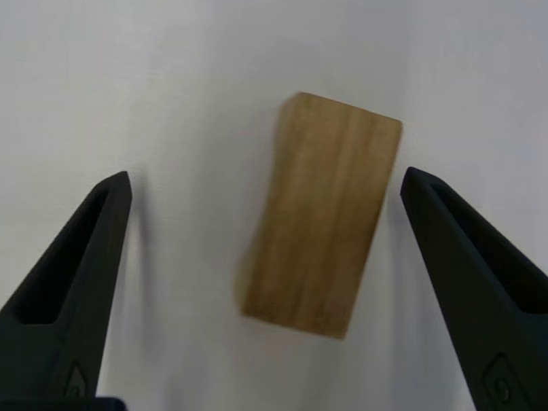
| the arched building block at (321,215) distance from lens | 0.115 meters. |
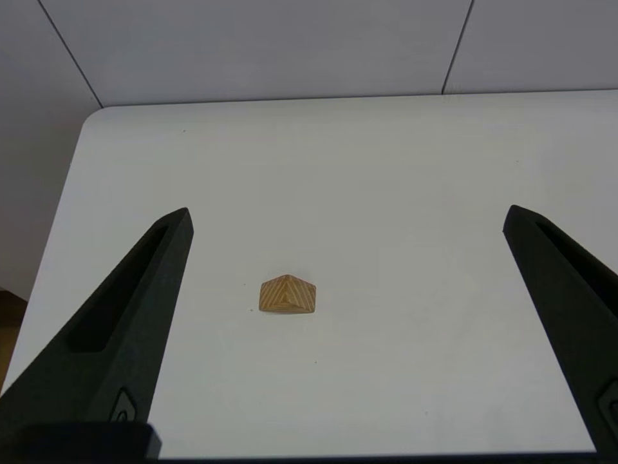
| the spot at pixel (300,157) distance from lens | 0.440 meters. |
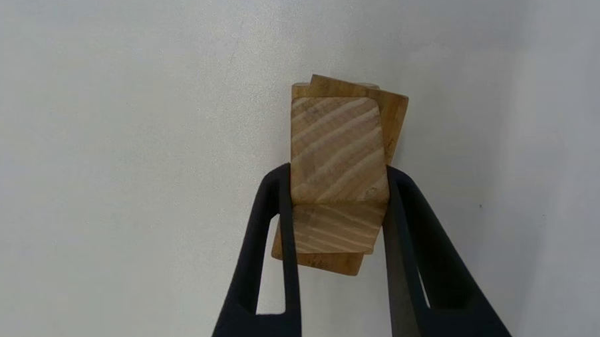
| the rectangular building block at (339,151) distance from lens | 0.119 meters. |
